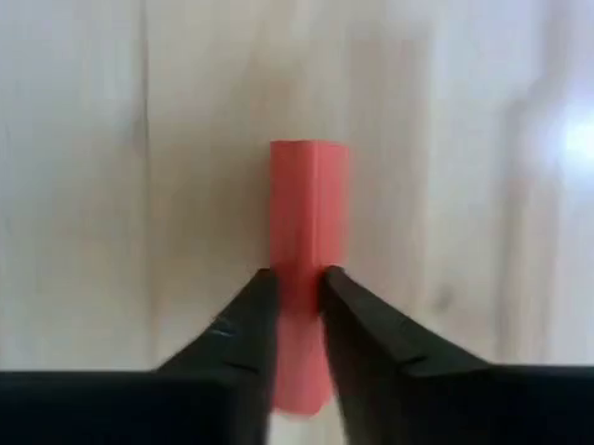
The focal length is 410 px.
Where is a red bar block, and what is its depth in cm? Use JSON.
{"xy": [309, 161], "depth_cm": 10.6}
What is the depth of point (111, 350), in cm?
11.9
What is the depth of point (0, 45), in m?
0.101
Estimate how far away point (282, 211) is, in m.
0.108
